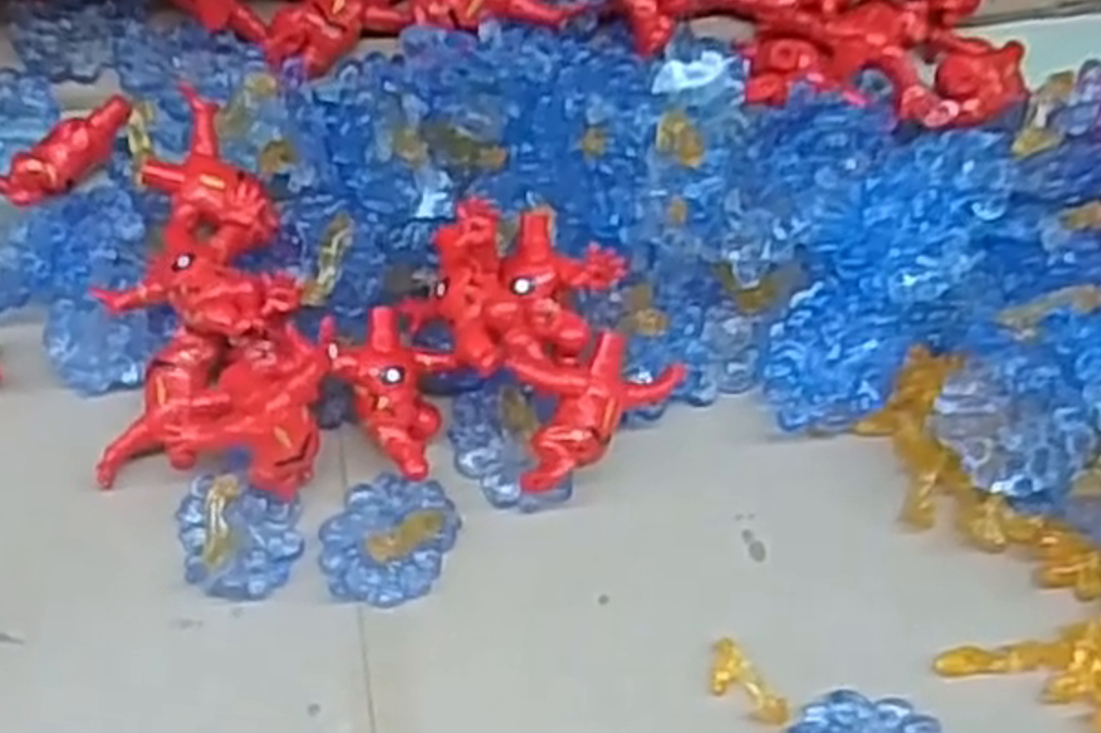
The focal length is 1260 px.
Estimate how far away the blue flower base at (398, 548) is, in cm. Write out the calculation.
Edge pixels: (318, 536), (457, 536)
Real size ~ 3.5 cm
Size in pixels = 457 - 318 = 139 px
Distance from the camera = focal length * real size / size in pixels = 1260 * 3.5 / 139 = 31.7 cm
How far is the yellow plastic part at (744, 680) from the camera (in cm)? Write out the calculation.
Edge pixels: (712, 644), (782, 726)
Real size ~ 2.6 cm
Size in pixels = sqrt((782 - 712)**2 + (726 - 644)**2) = 108 px
Distance from the camera = focal length * real size / size in pixels = 1260 * 2.6 / 108 = 30.3 cm
